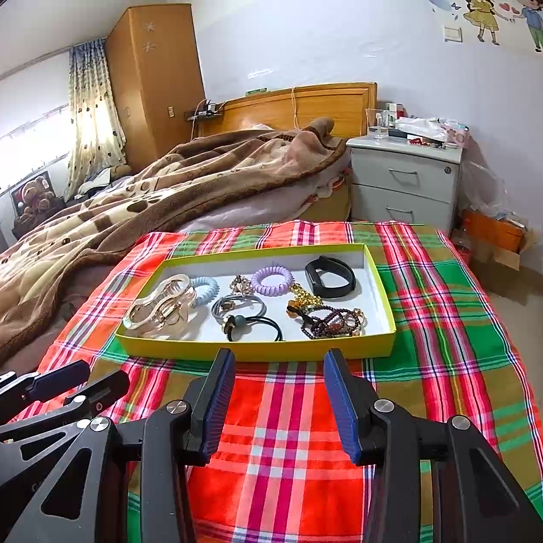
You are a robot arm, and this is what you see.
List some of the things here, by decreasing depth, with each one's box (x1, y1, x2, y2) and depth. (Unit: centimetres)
1. gray nightstand: [347, 137, 462, 234], 78.0 cm
2. black fitness band: [304, 255, 356, 299], 32.2 cm
3. blue spiral hair tie: [191, 276, 220, 308], 32.1 cm
4. purple spiral hair tie: [251, 265, 294, 296], 30.7 cm
5. gold bracelet: [289, 282, 323, 308], 29.2 cm
6. black fitness band: [223, 314, 282, 342], 26.3 cm
7. dark beaded bracelet: [287, 304, 365, 339], 26.1 cm
8. yellow cardboard tray: [115, 244, 396, 362], 21.1 cm

